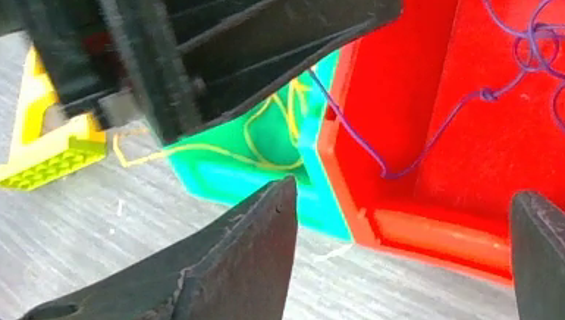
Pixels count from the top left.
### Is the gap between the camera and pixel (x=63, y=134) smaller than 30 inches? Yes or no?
yes

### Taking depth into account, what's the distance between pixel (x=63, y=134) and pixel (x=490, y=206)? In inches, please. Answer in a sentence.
The 3D distance between pixel (x=63, y=134) and pixel (x=490, y=206) comes to 12.9 inches.

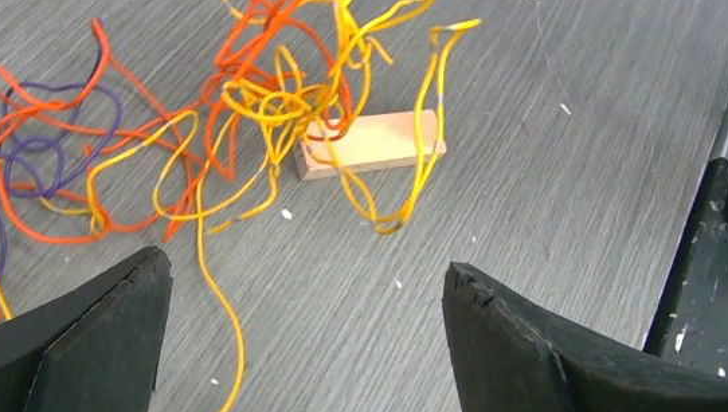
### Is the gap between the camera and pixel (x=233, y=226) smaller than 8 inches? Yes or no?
no

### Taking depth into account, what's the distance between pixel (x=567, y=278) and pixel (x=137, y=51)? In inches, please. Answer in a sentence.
The 3D distance between pixel (x=567, y=278) and pixel (x=137, y=51) comes to 9.7 inches.

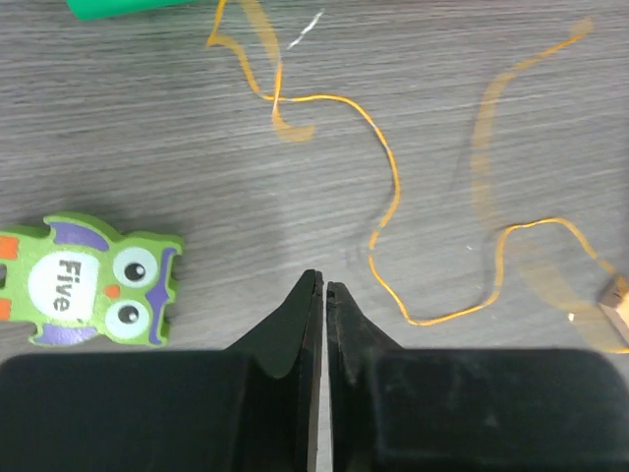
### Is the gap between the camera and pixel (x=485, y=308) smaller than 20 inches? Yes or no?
yes

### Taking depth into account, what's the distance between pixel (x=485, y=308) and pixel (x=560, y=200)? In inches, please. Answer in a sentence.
The 3D distance between pixel (x=485, y=308) and pixel (x=560, y=200) comes to 3.2 inches.

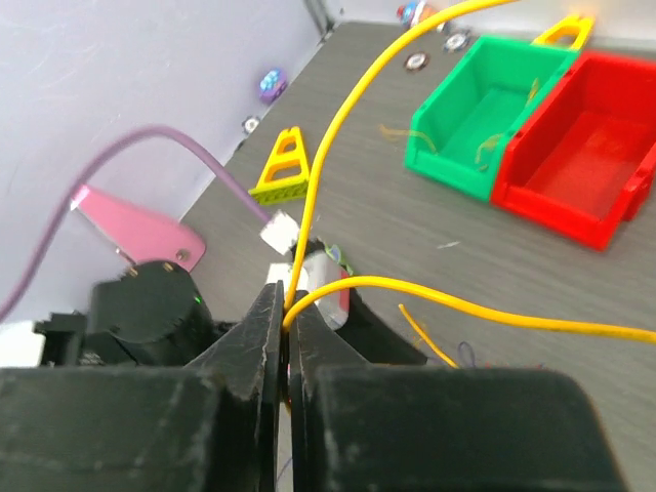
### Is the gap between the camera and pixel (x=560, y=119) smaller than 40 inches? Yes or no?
yes

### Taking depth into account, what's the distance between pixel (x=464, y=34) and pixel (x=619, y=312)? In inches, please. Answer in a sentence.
The 3D distance between pixel (x=464, y=34) and pixel (x=619, y=312) comes to 18.5 inches.

